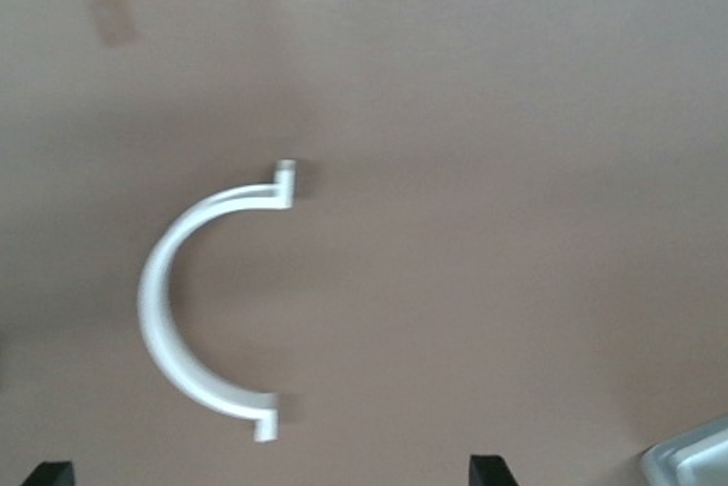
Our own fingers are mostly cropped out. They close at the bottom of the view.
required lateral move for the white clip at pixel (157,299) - Left.
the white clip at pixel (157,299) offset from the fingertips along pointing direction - 11 in.
